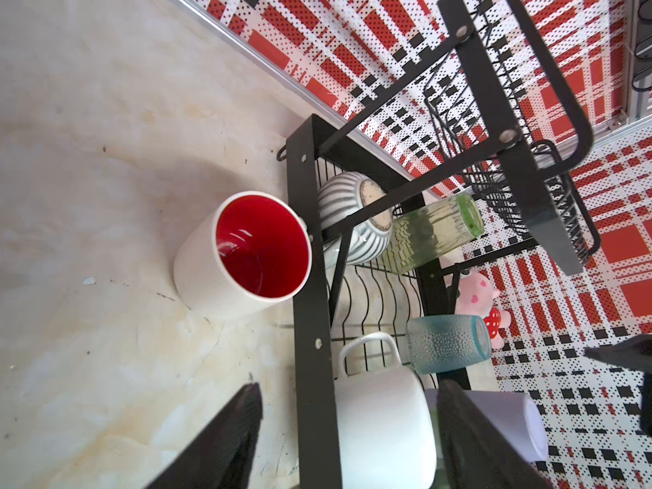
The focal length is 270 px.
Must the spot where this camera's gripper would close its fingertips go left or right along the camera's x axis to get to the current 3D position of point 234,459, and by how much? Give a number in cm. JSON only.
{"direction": "left", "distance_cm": 3.3}

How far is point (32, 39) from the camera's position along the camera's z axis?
0.225 m

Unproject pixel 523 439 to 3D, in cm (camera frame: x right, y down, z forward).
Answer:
(20.9, 19.3, 27.5)

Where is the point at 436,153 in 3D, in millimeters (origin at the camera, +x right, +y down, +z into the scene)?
(294, -224, 702)

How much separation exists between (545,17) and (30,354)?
2.313 feet

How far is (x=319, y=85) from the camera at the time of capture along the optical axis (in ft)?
1.693

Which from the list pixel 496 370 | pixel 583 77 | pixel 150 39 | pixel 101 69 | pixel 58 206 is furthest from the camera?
pixel 496 370

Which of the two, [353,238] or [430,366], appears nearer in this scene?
[353,238]

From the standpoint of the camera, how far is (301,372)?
251 mm

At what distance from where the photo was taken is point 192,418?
216 mm

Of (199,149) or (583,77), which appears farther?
(583,77)

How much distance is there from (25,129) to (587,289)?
0.929 metres

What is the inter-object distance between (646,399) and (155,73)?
51.0 centimetres

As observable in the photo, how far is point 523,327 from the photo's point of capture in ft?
2.248

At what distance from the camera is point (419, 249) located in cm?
38.9

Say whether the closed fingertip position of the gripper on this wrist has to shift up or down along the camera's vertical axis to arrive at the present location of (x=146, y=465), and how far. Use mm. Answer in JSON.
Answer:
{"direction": "down", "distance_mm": 86}

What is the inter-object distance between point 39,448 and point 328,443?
0.170 m

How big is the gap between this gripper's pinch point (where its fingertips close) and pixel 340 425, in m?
0.159

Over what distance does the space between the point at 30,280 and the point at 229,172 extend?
0.175m

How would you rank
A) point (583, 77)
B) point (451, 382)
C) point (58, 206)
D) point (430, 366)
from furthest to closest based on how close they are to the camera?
point (583, 77) > point (430, 366) > point (58, 206) > point (451, 382)

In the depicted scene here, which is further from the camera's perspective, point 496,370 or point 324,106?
point 496,370

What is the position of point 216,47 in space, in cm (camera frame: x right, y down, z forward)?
(-13.6, -23.2, 35.5)

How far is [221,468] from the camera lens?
72mm

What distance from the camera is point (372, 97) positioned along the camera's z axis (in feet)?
1.807

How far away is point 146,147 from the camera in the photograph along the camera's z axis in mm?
257

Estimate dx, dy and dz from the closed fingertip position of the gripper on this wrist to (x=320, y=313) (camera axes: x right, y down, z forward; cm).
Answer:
(-1.2, 0.8, 15.4)

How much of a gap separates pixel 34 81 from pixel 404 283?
456 mm
